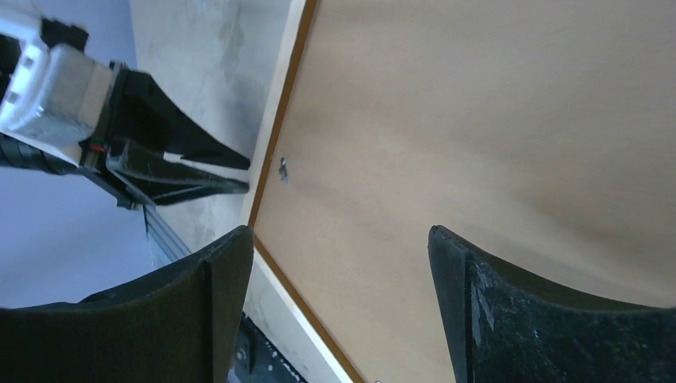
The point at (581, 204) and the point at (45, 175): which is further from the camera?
the point at (45, 175)
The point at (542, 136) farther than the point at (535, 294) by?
approximately 3.2 inches
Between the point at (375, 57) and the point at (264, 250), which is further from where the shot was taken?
the point at (264, 250)
